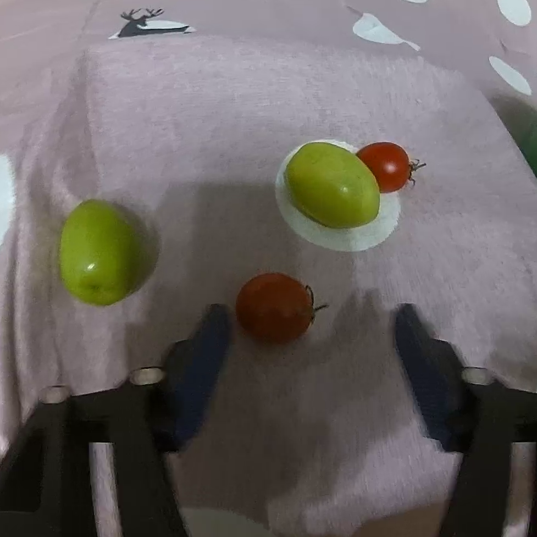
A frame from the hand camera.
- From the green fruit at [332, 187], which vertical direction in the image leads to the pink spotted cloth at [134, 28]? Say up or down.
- up
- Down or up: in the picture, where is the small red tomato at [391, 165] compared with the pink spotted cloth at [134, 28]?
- down
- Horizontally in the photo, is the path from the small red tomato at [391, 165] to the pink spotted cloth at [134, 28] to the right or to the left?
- left
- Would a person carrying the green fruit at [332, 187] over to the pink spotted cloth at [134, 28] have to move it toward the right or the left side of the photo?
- left
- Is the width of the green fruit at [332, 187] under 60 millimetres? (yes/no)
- yes
